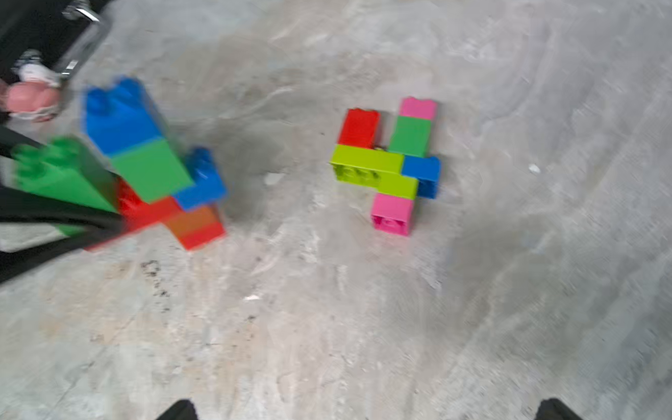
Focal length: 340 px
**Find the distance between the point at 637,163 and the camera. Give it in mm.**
Roughly 301mm from the viewpoint.

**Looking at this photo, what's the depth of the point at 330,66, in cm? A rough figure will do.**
The point at 330,66 sits about 42cm away.

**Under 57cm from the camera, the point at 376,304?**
yes

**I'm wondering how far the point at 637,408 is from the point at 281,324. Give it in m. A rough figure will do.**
Looks like 0.27m.

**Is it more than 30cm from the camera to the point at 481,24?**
yes

